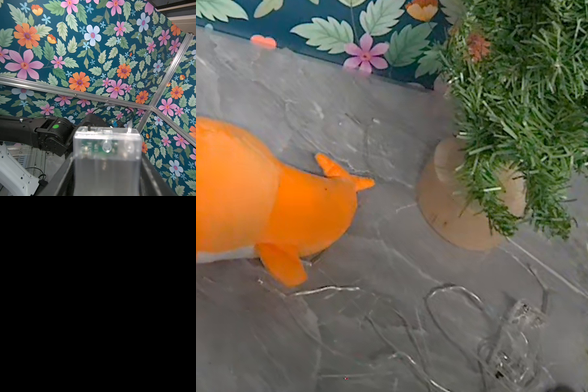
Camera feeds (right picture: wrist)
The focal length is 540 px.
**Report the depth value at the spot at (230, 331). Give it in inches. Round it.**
about 17 in

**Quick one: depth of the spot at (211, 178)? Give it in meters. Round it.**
about 0.40 m

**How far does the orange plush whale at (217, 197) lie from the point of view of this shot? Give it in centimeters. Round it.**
about 40 cm

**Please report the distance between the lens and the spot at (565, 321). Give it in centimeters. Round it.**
about 57 cm

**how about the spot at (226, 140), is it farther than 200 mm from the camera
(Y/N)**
Y

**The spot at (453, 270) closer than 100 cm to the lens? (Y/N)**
Y

